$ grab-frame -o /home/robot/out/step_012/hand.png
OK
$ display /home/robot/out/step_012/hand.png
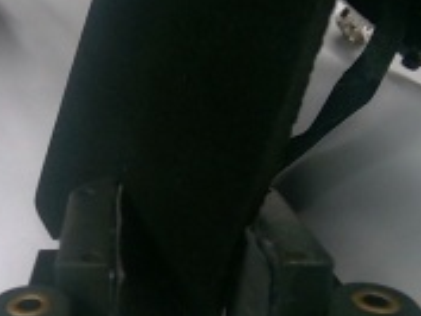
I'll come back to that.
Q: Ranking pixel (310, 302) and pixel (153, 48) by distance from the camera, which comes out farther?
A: pixel (153, 48)
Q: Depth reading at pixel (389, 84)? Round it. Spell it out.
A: sixteen centimetres
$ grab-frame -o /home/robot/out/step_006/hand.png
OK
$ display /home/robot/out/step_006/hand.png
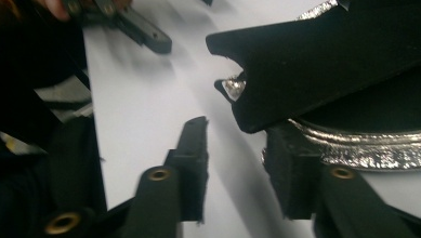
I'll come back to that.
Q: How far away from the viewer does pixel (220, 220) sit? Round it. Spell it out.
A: eleven centimetres
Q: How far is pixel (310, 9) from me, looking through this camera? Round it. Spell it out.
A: eighteen centimetres
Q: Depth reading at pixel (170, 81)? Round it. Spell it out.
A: eighteen centimetres
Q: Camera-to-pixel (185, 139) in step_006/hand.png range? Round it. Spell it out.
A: eight centimetres
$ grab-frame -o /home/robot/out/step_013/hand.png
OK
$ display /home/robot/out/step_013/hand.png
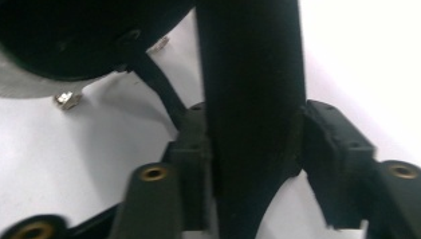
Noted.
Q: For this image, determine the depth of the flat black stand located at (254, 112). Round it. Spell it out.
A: nine centimetres
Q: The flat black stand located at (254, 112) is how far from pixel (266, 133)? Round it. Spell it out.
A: one centimetre
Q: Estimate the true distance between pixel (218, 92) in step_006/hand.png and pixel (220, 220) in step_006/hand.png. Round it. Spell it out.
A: eight centimetres
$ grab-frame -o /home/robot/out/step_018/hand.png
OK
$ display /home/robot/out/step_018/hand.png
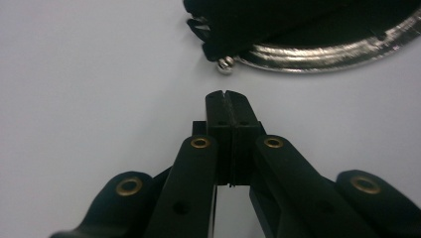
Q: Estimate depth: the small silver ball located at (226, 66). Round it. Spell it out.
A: fourteen centimetres
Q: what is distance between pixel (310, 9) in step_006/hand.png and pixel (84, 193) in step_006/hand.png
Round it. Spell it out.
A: twenty-six centimetres
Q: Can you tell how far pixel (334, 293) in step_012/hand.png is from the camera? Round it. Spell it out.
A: seven centimetres
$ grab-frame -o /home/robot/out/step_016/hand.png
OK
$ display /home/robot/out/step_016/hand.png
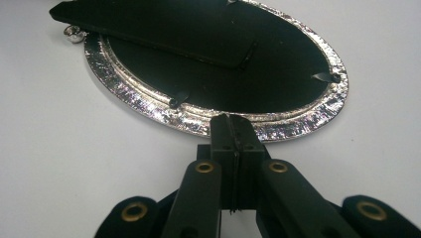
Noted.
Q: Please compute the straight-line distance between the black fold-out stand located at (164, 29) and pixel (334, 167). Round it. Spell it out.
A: thirteen centimetres
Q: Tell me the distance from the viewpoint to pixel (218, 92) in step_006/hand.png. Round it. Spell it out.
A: sixteen centimetres
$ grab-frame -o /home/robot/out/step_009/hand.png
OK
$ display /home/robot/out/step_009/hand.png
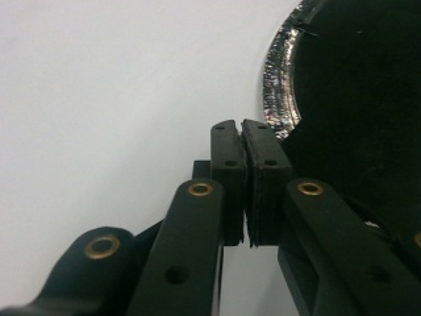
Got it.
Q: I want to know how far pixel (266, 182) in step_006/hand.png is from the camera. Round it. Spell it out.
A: twelve centimetres
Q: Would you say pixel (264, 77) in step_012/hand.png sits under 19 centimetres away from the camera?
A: yes
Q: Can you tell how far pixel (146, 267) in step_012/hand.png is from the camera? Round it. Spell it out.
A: ten centimetres
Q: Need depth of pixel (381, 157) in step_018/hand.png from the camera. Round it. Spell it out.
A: eleven centimetres
